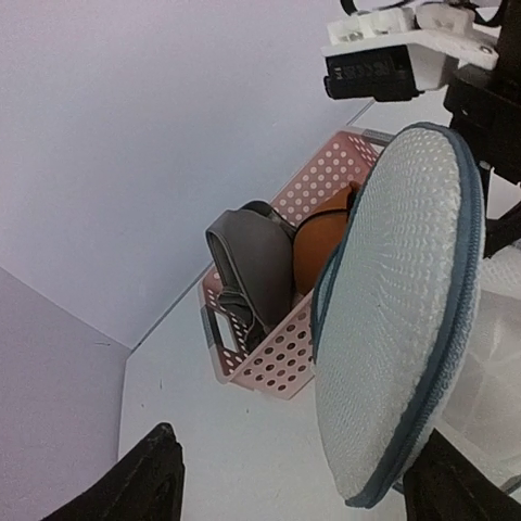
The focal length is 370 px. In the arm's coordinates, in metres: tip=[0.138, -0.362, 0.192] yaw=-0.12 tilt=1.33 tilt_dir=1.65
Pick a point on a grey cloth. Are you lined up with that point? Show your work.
Grey cloth: pixel (253, 261)
Where the gripper would land, going straight down: (332, 458)
Error right in the picture ≈ -0.140 m
Error up in the picture ≈ 0.244 m
Picture right, in the arm's axes = (cos(yaw), sin(yaw)) = (cos(-0.12), sin(-0.12)) = (0.993, -0.120)
Picture up, in the arm's axes = (-sin(yaw), cos(yaw)) = (0.120, 0.993)
Move = error right × picture right + error up × picture up = -0.140 × (0.993, -0.120) + 0.244 × (0.120, 0.993) = (-0.110, 0.259) m
Target = tip + move = (0.138, -0.362) + (-0.110, 0.259) = (0.028, -0.103) m
Distance to move = √((-0.110)² + 0.259²) = 0.281 m
Lined up (within 0.02 m)? 0.281 ≥ 0.02, so no
